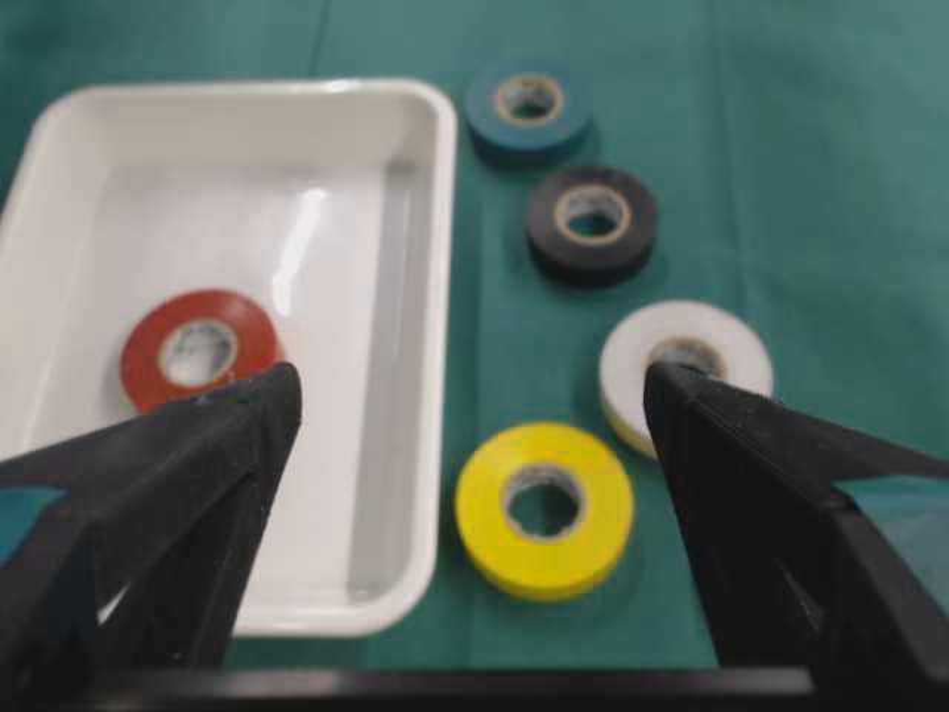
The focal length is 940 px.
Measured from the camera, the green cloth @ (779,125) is 52.8 centimeters away.
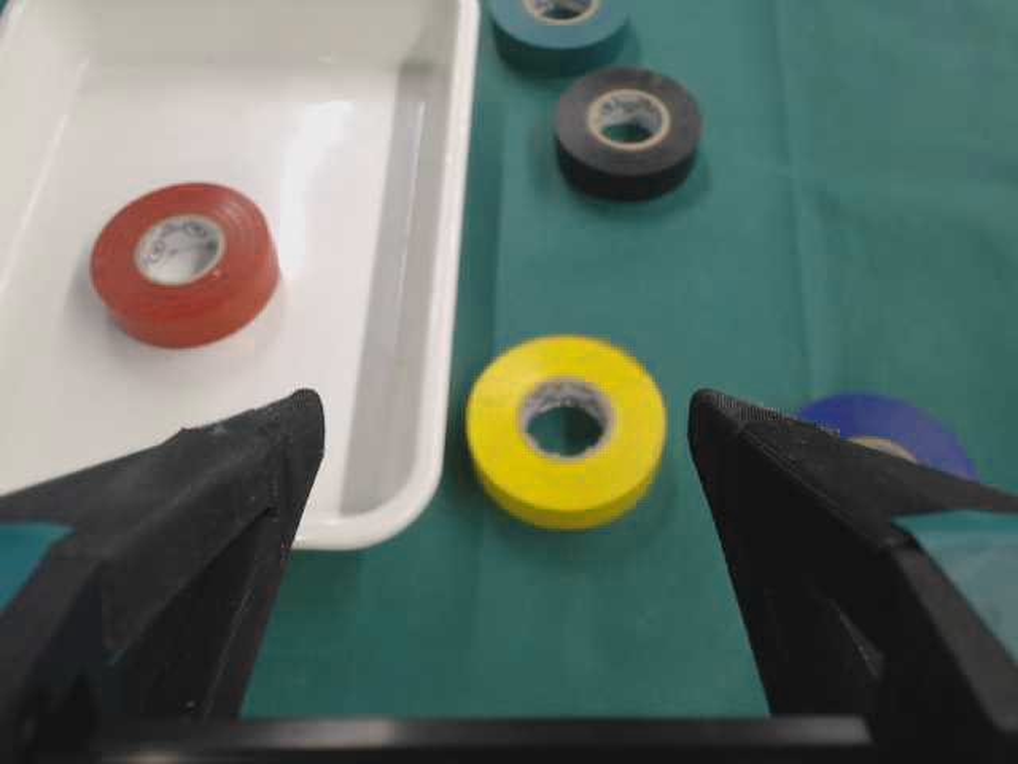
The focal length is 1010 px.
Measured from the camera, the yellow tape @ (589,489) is 36.7 centimeters away.
